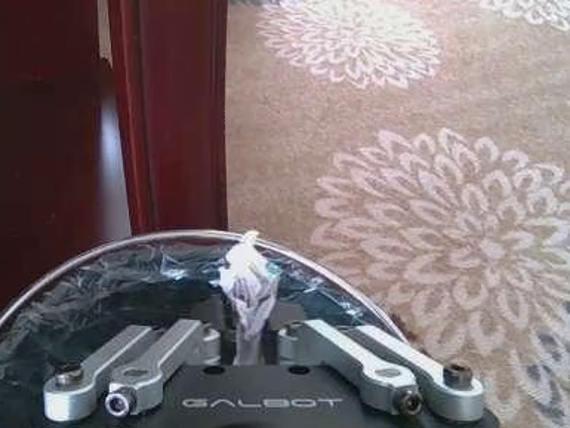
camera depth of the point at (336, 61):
37.9 inches
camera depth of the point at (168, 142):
15.1 inches
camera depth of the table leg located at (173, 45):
13.6 inches
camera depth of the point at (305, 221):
27.8 inches
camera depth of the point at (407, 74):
38.0 inches
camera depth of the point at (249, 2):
41.8 inches
